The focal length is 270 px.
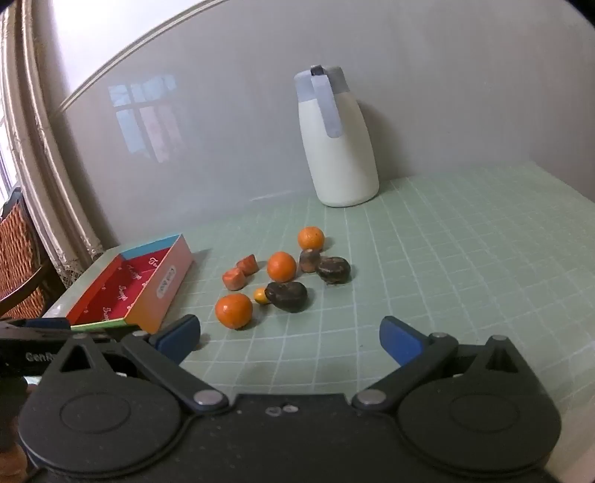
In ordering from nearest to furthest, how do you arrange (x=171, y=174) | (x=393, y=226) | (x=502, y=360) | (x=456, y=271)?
(x=502, y=360)
(x=456, y=271)
(x=393, y=226)
(x=171, y=174)

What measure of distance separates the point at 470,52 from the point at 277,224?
581 mm

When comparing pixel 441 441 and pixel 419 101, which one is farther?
pixel 419 101

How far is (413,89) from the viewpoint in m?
0.462

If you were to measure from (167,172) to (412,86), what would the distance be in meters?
0.626

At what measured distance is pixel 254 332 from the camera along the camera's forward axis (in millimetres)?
291

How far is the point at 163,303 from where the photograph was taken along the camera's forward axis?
369mm

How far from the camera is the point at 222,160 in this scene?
24.32 inches

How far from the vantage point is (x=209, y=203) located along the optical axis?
0.682 meters

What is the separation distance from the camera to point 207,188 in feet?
2.169

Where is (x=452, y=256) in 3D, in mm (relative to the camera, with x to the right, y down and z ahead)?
(193, 4, 292)

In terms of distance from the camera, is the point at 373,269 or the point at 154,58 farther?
the point at 154,58

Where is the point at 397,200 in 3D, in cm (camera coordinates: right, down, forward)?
(19.0, -9.5, 46.4)

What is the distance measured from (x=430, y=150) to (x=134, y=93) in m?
0.744

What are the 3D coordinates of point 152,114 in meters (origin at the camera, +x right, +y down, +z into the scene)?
(-0.354, -0.355, 0.576)

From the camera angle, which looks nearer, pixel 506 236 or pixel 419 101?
pixel 506 236

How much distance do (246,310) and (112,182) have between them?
70.1cm

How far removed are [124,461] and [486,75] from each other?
28.71 inches

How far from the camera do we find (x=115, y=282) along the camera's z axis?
463 millimetres

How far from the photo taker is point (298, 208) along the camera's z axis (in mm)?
563

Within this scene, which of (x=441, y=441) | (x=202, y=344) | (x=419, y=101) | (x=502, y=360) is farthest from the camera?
(x=419, y=101)

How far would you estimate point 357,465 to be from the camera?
0.037 m

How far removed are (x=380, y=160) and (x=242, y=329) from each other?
46.1 cm
